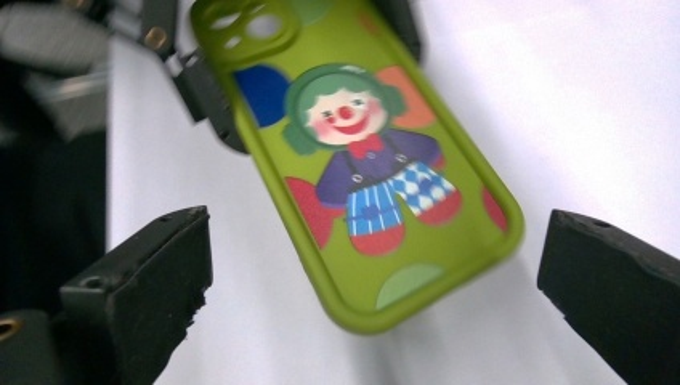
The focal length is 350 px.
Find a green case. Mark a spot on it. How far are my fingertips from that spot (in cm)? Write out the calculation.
Where the fingertips would meet: pixel (367, 212), depth: about 11.2 cm
Green case: pixel (398, 206), depth: about 11.9 cm
Forward = object depth - fingertip depth = 11.9 - 11.2 = 0.7 cm
Right of the fingertips: about 1.1 cm
Down from the fingertips: about -0.2 cm
Distance = sqrt(forward^2 + right^2 + down^2) = sqrt(0.7^2 + 1.1^2 + (-0.2)^2) = 1.3 cm
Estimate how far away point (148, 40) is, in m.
0.117
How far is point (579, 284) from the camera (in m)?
0.080
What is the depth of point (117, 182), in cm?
21.2
